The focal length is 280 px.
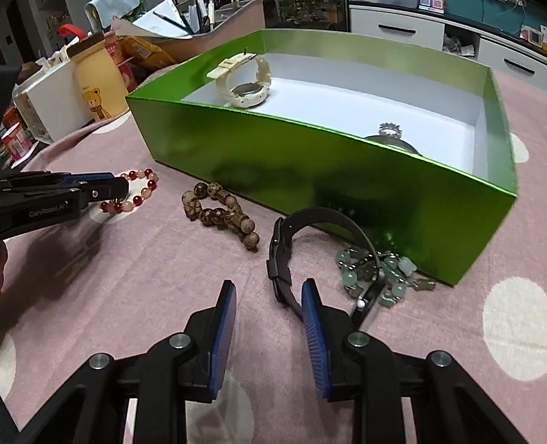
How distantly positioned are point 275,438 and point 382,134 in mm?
239

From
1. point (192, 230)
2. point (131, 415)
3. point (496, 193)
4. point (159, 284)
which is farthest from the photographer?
point (192, 230)

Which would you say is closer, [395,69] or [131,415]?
[131,415]

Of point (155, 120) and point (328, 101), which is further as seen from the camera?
point (328, 101)

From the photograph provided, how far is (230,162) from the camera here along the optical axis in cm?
17.7

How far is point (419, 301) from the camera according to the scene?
13.5 centimetres

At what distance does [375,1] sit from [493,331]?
1852 millimetres

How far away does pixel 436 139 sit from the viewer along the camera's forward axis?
0.219 meters

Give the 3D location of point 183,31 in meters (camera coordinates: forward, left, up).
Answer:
(0.375, 0.153, 0.324)

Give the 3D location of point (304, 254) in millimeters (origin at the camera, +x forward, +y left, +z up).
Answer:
(165, -18, -19)

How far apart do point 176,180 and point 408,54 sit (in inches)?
10.14

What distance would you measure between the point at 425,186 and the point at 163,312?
0.153 metres

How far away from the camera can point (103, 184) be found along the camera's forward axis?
189 mm

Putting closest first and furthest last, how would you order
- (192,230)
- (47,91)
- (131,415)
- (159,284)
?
(131,415) → (159,284) → (192,230) → (47,91)

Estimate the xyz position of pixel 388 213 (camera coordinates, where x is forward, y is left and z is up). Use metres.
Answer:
(0.129, -0.057, 0.004)

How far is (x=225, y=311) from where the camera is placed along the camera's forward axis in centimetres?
9.8

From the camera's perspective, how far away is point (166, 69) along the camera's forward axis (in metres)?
0.398

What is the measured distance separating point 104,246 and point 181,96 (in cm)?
16.0

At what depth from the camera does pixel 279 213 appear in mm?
188

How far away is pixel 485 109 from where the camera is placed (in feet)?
0.580

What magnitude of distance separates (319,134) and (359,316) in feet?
0.265

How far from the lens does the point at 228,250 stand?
0.572ft
